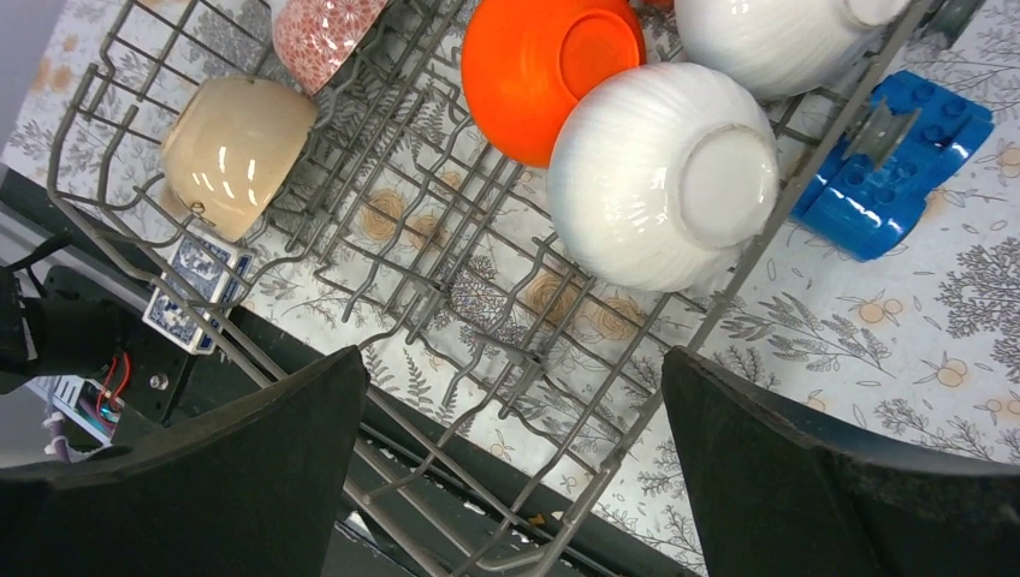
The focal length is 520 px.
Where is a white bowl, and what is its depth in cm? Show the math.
Location: (664, 168)
Opposite edges: (549, 176), (778, 176)
Apparent size = 778 - 549 = 229 px
True size: about 10.4 cm
Depth = focal length * true size / apparent size = 520 * 10.4 / 229 = 23.6 cm
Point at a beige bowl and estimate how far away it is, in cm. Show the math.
Location: (238, 131)
Opposite edges: (190, 210), (276, 83)
Apparent size = sqrt((276 - 190)^2 + (210 - 83)^2) = 153 px
True size: about 9.8 cm
Depth = focal length * true size / apparent size = 520 * 9.8 / 153 = 33.3 cm
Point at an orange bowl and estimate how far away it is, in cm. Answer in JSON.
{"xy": [546, 47], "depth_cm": 25.4}
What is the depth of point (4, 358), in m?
0.352
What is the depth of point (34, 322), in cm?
38.1
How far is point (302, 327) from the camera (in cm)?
39.8
